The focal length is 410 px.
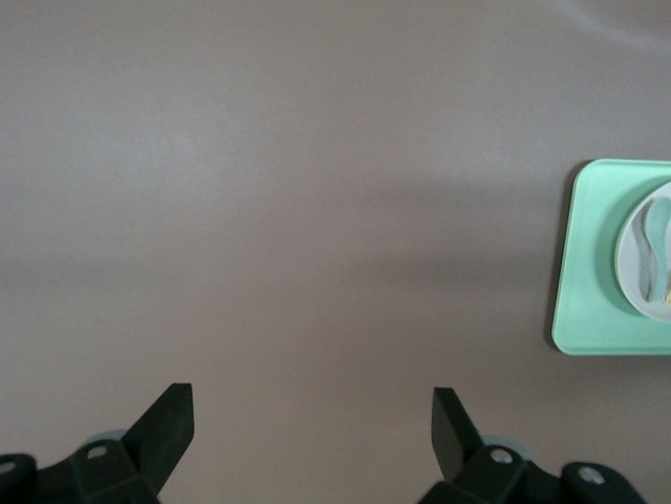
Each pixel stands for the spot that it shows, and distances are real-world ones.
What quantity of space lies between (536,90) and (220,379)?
54.7 cm

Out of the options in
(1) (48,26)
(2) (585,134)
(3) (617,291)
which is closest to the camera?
(1) (48,26)

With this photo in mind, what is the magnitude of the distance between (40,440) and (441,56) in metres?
0.714

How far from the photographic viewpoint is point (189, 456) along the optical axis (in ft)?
1.834

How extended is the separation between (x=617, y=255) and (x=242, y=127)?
1.651 ft

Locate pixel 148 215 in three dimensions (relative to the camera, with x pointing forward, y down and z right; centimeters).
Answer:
(49.3, -5.0, -23.2)

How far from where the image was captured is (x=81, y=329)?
20.22 inches

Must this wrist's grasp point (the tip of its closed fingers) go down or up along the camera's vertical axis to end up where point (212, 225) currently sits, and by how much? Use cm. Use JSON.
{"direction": "up", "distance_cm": 10.1}

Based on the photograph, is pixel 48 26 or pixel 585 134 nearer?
pixel 48 26

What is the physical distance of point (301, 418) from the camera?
1.839 feet

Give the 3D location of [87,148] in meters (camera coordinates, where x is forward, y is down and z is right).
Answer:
(0.473, -0.127, -0.295)

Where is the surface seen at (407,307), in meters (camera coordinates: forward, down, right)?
(0.541, 0.067, 0.091)

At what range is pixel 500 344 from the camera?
1.844 ft

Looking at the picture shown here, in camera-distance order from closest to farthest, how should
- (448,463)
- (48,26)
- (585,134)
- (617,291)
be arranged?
(448,463), (48,26), (585,134), (617,291)

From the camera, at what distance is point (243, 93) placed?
474 millimetres

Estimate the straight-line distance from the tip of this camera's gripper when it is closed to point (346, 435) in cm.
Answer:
44.9

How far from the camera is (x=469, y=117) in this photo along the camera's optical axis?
0.499 metres

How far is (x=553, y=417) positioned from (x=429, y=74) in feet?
1.672

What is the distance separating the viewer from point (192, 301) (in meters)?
0.518

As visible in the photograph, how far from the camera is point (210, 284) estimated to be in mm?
515

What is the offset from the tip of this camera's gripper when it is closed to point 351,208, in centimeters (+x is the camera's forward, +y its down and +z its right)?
(34.5, -12.2, 2.7)

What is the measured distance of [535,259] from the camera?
1.776ft

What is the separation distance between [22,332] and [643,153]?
829 millimetres

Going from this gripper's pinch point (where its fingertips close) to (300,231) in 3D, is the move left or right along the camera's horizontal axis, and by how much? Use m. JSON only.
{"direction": "left", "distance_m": 0.038}

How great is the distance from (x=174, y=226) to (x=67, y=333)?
0.649ft

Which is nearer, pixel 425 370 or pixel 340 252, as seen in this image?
pixel 340 252

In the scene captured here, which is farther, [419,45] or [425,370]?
[425,370]
